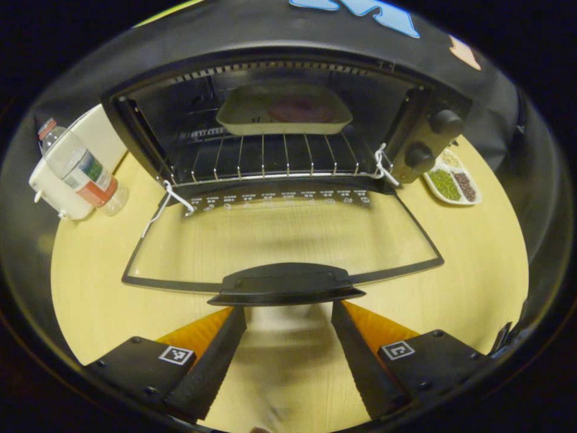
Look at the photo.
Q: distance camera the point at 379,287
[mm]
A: Its depth is about 173 mm.
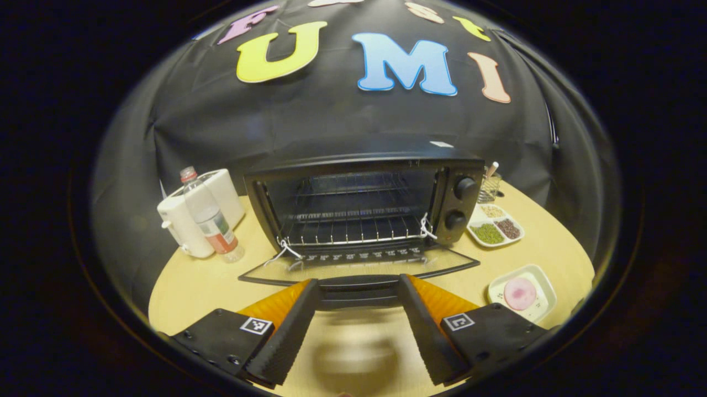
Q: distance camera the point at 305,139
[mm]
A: Its depth is about 518 mm.
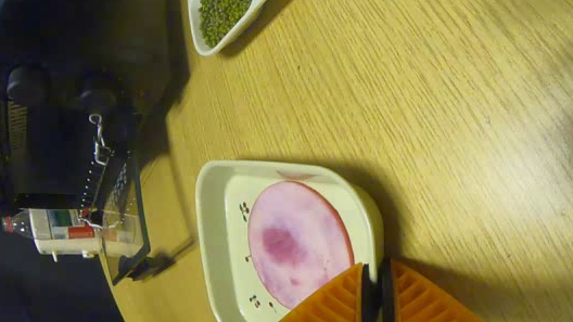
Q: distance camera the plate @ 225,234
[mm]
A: Its depth is about 238 mm.
